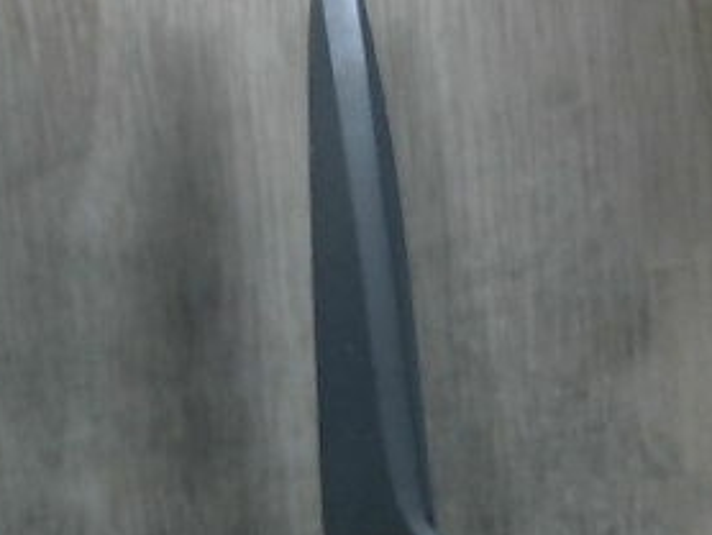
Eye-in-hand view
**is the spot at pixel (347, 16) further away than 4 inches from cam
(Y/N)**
Y

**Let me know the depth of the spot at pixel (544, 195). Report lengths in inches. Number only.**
6.8

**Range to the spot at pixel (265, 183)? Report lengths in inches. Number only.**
6.4

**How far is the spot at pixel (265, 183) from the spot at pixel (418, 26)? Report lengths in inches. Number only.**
1.2

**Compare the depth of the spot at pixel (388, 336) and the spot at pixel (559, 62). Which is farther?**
spot at pixel (559, 62)

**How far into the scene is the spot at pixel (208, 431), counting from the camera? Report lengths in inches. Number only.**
6.4

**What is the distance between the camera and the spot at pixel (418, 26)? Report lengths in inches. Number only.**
6.7

